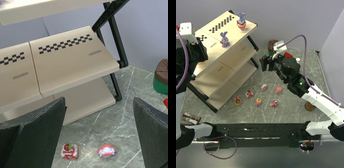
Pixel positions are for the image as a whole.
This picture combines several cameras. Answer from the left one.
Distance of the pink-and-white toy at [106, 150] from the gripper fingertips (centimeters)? approx. 33.5 centimeters
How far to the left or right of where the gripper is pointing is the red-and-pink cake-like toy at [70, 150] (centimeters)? 10.0 centimeters left
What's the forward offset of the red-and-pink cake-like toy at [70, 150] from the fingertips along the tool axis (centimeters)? approx. 2.9 centimeters
